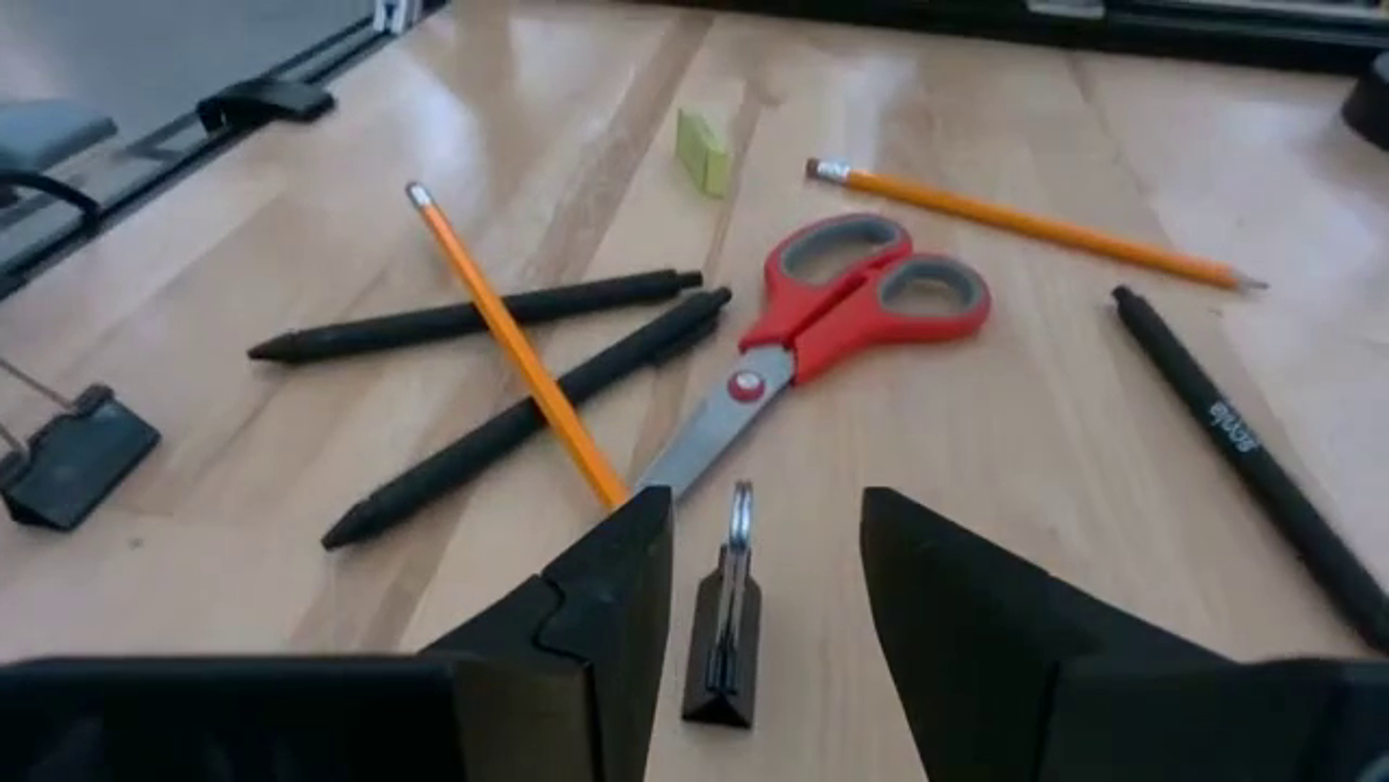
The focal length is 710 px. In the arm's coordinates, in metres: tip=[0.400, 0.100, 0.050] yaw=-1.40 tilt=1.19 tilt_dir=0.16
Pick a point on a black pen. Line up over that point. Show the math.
Black pen: pixel (1337, 572)
Where the gripper would land: (741, 674)
Offset right in the image ≈ 0.149 m
Offset up in the image ≈ 0.031 m
Image right, in the arm's axes = (cos(yaw), sin(yaw)) = (cos(-1.40), sin(-1.40)) = (0.170, -0.985)
Image up, in the arm's axes = (-sin(yaw), cos(yaw)) = (0.985, 0.170)
Move = offset right × image right + offset up × image up = 0.149 × (0.170, -0.985) + 0.031 × (0.985, 0.170) = (0.056, -0.141) m
Target = tip + move = (0.400, 0.100) + (0.056, -0.141) = (0.456, -0.041) m
Distance to move = √(0.056² + (-0.141)²) = 0.152 m
Lined up before moving (within 0.02 m)? 0.152 ≥ 0.02, so no
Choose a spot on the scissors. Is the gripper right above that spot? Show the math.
Scissors: pixel (827, 318)
Where the gripper would land: (741, 674)
Offset right in the image ≈ 0.033 m
Offset up in the image ≈ 0.121 m
Image right, in the arm's axes = (cos(yaw), sin(yaw)) = (cos(-1.40), sin(-1.40)) = (0.170, -0.985)
Image up, in the arm's axes = (-sin(yaw), cos(yaw)) = (0.985, 0.170)
Move = offset right × image right + offset up × image up = 0.033 × (0.170, -0.985) + 0.121 × (0.985, 0.170) = (0.125, -0.012) m
Target = tip + move = (0.400, 0.100) + (0.125, -0.012) = (0.525, 0.088) m
Distance to move = √(0.125² + (-0.012)²) = 0.126 m
Lined up (within 0.02 m)? 0.126 ≥ 0.02, so no
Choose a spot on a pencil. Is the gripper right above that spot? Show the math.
Pencil: pixel (1077, 237)
Where the gripper would land: (741, 674)
Offset right in the image ≈ 0.145 m
Offset up in the image ≈ 0.189 m
Image right, in the arm's axes = (cos(yaw), sin(yaw)) = (cos(-1.40), sin(-1.40)) = (0.170, -0.985)
Image up, in the arm's axes = (-sin(yaw), cos(yaw)) = (0.985, 0.170)
Move = offset right × image right + offset up × image up = 0.145 × (0.170, -0.985) + 0.189 × (0.985, 0.170) = (0.211, -0.111) m
Target = tip + move = (0.400, 0.100) + (0.211, -0.111) = (0.611, -0.011) m
Distance to move = √(0.211² + (-0.111)²) = 0.238 m
Lined up (within 0.02 m)? 0.238 ≥ 0.02, so no
